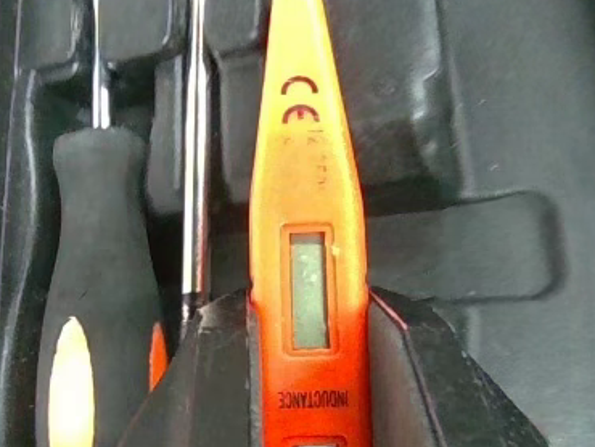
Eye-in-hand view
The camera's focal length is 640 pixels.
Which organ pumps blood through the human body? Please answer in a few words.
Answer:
The heart
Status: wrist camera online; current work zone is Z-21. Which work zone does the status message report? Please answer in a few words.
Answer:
Work zone Z-21
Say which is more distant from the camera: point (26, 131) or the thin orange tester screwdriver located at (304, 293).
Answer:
point (26, 131)
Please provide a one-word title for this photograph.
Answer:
Tools
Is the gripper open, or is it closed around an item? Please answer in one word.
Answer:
Closed
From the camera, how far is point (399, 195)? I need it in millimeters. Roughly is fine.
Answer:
113
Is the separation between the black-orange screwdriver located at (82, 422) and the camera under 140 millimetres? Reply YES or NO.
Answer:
YES
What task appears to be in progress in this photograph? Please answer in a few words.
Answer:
Handling a tool from a toolbox
